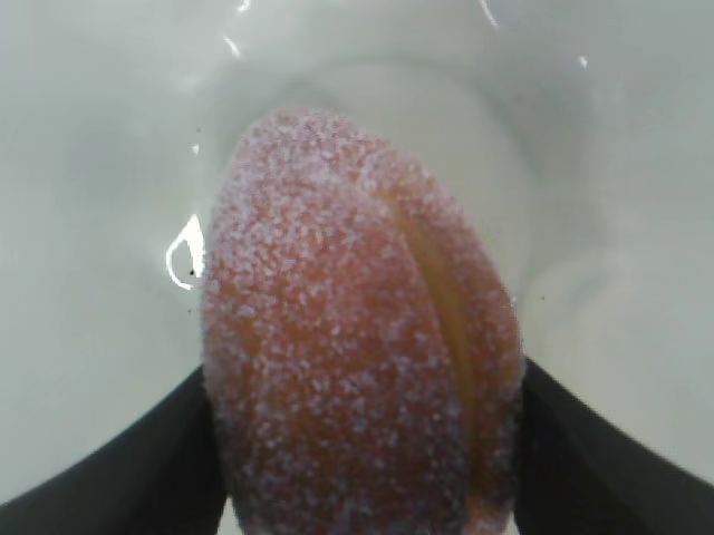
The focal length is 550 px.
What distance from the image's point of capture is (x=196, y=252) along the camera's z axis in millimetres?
153

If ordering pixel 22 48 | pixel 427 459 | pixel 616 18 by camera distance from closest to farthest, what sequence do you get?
pixel 427 459 < pixel 22 48 < pixel 616 18

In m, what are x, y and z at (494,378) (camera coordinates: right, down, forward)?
(0.023, 0.022, 0.092)

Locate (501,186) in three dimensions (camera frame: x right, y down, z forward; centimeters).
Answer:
(4.0, -1.8, 15.4)

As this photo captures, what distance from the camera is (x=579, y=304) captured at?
158 millimetres

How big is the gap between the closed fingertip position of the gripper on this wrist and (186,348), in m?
0.060

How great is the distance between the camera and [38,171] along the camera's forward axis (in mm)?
122

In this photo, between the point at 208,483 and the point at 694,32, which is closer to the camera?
the point at 208,483

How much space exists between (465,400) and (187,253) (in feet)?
0.311

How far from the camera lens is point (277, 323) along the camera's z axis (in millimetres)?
81

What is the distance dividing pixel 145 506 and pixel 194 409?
0.073 feet

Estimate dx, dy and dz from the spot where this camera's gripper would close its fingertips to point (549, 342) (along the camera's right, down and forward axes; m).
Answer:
(0.053, -0.005, 0.038)

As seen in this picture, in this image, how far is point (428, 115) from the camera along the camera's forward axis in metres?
0.150

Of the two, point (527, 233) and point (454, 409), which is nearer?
point (454, 409)

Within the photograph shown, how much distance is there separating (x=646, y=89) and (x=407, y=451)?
115 millimetres

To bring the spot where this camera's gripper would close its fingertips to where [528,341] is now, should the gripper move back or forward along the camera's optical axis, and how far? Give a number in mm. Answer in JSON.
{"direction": "forward", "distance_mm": 39}

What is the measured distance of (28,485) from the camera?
0.545 ft

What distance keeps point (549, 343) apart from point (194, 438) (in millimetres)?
106

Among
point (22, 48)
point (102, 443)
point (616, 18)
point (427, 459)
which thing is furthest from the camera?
point (102, 443)

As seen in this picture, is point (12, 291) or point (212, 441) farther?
point (12, 291)

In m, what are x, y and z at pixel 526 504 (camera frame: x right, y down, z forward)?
(0.031, 0.047, 0.101)

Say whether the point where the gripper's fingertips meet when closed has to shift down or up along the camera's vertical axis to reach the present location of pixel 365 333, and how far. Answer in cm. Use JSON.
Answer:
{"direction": "up", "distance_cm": 1.9}

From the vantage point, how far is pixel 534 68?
0.479ft

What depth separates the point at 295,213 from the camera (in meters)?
0.086

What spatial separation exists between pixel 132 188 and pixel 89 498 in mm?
89

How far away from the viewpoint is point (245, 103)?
147 millimetres

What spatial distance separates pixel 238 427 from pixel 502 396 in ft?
0.144
